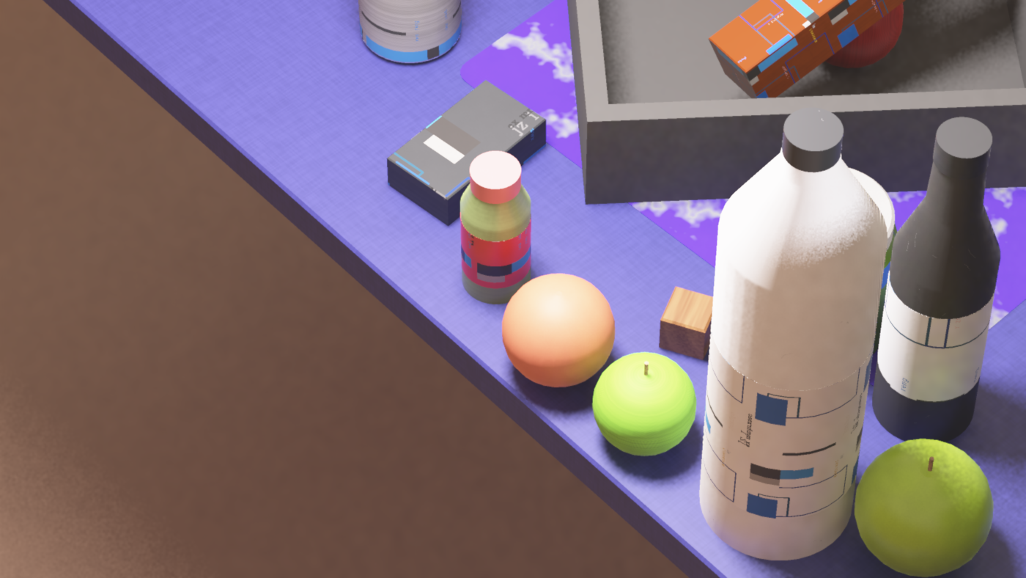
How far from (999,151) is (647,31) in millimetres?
252

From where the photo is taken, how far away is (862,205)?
1675mm

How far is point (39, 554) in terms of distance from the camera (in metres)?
2.845

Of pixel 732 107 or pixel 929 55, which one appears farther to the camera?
pixel 929 55

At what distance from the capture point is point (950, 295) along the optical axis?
1.799 metres

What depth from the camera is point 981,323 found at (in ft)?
6.007

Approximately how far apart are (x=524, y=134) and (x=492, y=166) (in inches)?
4.63

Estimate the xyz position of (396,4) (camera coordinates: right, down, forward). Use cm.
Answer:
(-7.3, -17.9, 205.7)

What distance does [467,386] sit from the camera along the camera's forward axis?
2.965 meters

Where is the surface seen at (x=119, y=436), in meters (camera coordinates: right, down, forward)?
(-0.353, 0.132, 2.928)

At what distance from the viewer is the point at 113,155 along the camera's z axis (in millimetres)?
3147

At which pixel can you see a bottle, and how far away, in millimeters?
(939,295), 1800 millimeters

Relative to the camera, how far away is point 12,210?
3102 mm

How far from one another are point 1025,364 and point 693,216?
0.742 ft

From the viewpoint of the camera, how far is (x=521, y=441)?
292.4 centimetres

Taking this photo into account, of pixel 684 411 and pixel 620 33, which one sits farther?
pixel 620 33

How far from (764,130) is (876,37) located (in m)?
0.120

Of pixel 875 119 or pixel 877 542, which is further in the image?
pixel 875 119
